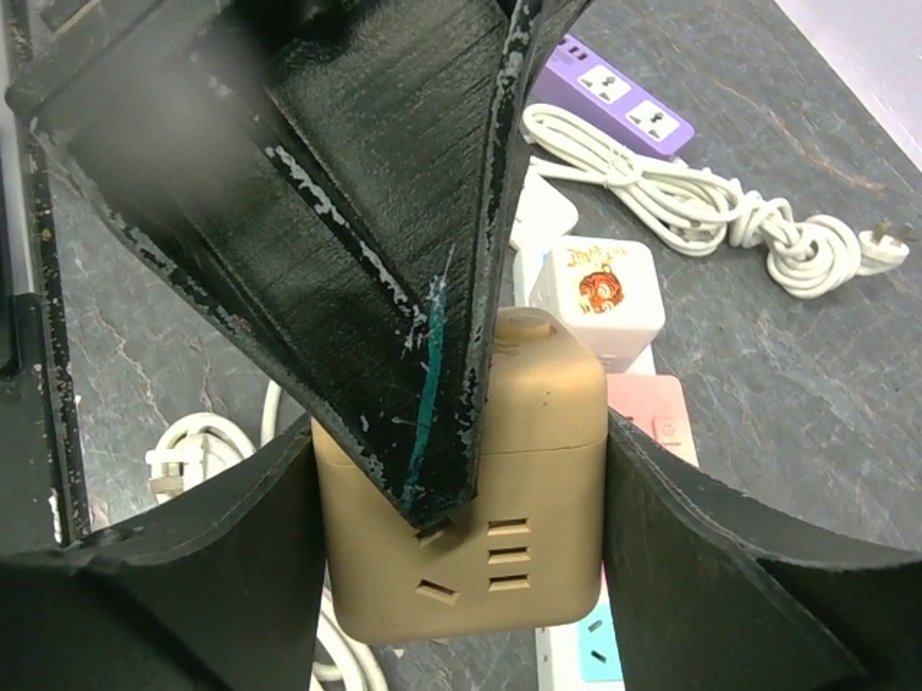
Operator: At a constant speed, which of the power strip seen at (584,85) or the tan adapter seen at (499,572) would the camera reach later if heading straight for it?
Robot: The power strip.
Operator: Flicking between left and right images of a stereo camera here, which would appear to jump less: the power strip seen at (584,85) or the tan adapter seen at (499,572)?
Robot: The power strip.
